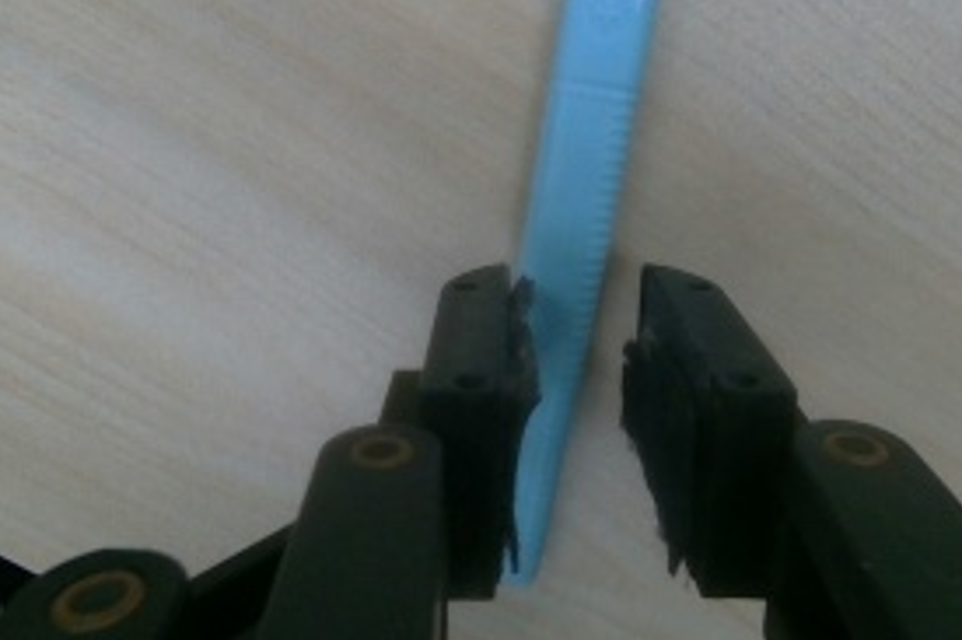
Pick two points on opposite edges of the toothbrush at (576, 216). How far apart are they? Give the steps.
Actual span ≈ 1.3 cm
Opposite edges: (527, 208), (613, 223)
Span in the image = √((613 - 527)² + (223 - 208)²) = 87 px
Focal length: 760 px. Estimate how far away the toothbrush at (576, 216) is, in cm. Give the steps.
Distance = focal length · actual span / span in the image = 760 · 1.3 / 87 = 11.4 cm
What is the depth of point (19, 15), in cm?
11.9
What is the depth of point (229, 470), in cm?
14.5
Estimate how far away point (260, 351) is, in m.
0.136
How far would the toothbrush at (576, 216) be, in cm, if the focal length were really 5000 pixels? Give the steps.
Distance = focal length · actual span / span in the image = 5000 · 1.3 / 87 = 74.7 cm
